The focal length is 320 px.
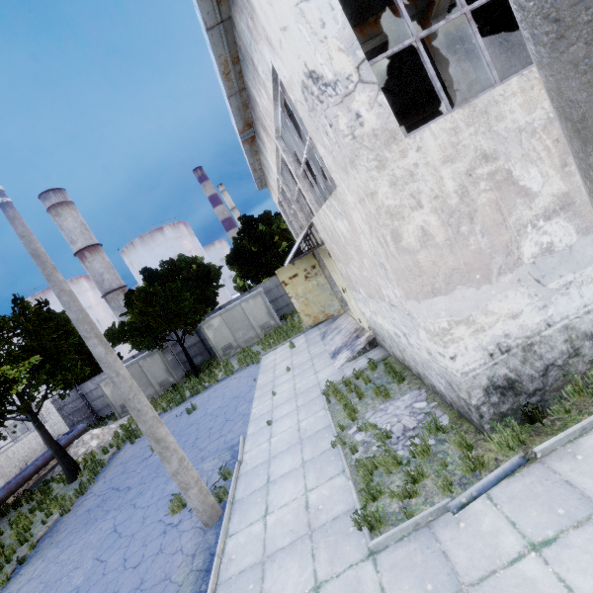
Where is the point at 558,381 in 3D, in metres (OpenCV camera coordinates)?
(4.66, 1.50, 5.56)

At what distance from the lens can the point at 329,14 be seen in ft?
15.4

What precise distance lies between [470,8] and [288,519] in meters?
9.78

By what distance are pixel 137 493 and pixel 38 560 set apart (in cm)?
344

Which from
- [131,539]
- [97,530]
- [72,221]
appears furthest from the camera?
[72,221]

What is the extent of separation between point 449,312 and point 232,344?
2114 cm

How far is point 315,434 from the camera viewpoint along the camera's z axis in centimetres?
886

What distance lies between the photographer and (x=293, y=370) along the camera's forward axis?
14680 mm

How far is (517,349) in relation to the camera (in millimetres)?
5458

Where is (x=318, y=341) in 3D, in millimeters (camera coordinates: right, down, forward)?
(1192, 2362, 16655)

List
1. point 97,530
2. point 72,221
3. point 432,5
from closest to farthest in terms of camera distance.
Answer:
1. point 432,5
2. point 97,530
3. point 72,221

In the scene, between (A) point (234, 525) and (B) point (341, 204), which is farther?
(A) point (234, 525)

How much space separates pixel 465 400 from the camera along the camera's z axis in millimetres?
5778

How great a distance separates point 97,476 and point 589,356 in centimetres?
1914

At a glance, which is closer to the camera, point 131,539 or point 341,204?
point 341,204

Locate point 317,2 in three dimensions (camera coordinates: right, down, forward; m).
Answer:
(0.33, -4.43, 4.67)

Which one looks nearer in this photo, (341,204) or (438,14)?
(341,204)

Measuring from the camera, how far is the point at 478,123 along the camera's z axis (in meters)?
4.99

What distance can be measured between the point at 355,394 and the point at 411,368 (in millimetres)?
1960

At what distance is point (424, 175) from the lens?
16.5 feet

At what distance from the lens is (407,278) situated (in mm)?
5226

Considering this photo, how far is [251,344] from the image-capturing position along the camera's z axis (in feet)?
81.5

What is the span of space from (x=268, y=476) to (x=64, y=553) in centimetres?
762
